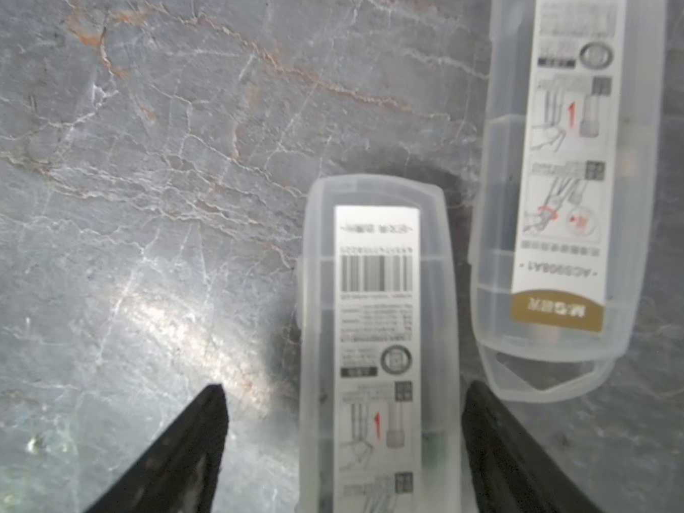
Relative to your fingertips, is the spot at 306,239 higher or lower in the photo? higher
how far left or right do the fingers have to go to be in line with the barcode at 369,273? 0.9cm to the right
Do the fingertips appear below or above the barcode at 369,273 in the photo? below
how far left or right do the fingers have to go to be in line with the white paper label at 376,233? 1.1cm to the right
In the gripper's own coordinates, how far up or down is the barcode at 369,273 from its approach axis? 2.8cm up
